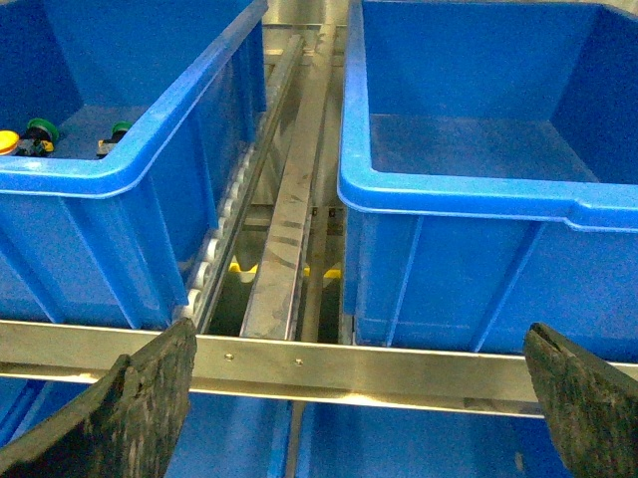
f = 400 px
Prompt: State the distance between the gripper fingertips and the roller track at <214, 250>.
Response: 31.0 centimetres.

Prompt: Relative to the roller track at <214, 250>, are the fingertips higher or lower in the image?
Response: Lower.

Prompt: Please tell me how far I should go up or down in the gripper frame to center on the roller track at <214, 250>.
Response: 13.2 centimetres down.

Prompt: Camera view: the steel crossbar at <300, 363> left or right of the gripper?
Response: Left.

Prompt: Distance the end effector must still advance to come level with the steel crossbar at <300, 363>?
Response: 13.5 centimetres.

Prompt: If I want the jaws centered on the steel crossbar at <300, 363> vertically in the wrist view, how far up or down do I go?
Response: 15.7 centimetres down.

